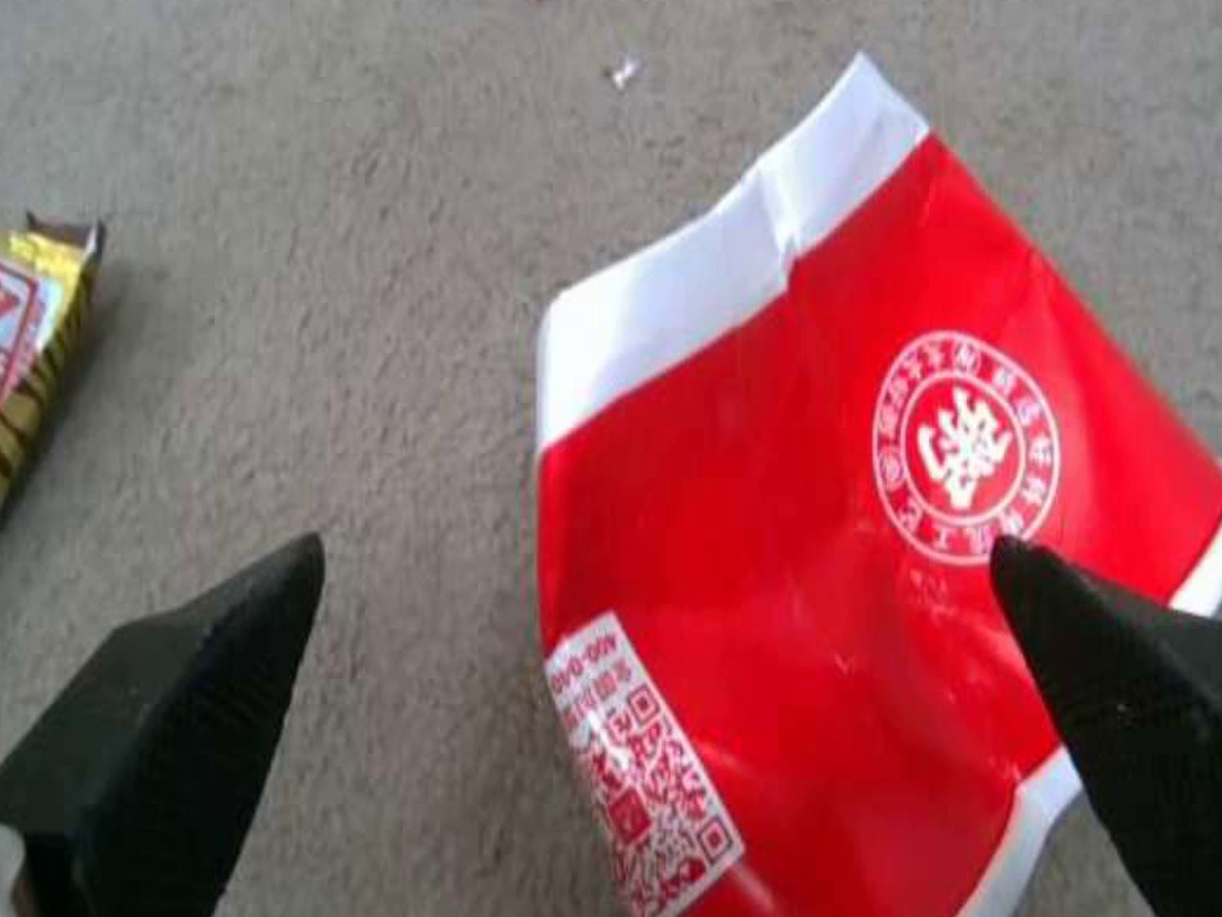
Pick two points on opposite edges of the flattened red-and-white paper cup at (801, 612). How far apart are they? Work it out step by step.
True size ≈ 13.3 cm
Edge pixels: (596, 802), (1105, 331)
Size in the image = √((1105 - 596)² + (802 - 331)²) = 693 px
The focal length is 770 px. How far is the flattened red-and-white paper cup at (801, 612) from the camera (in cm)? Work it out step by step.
Distance = focal length × true size / size in the image = 770 × 13.3 / 693 = 14.8 cm
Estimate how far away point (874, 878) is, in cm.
13.0
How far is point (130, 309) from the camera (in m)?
0.222
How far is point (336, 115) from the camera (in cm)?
24.7
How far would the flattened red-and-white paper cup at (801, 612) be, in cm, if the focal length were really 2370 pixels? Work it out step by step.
Distance = focal length × true size / size in the image = 2370 × 13.3 / 693 = 45.5 cm
